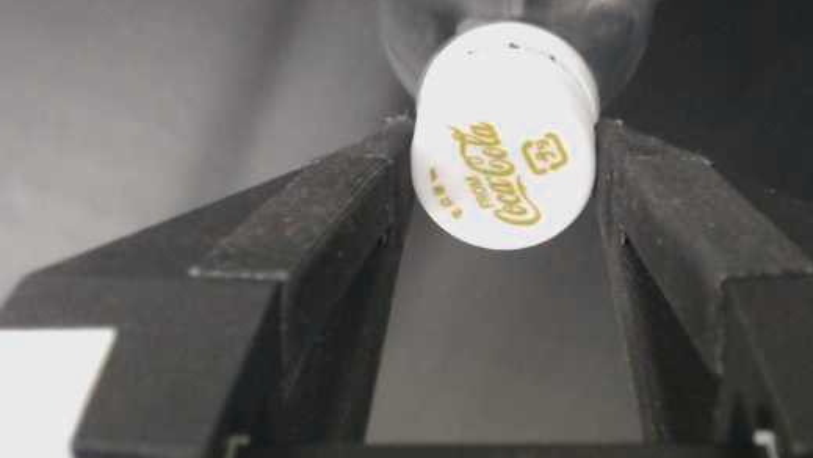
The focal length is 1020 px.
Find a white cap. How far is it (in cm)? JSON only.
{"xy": [505, 137], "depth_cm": 15.1}
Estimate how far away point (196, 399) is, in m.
0.078
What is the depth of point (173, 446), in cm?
7.8
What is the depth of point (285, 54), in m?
0.364
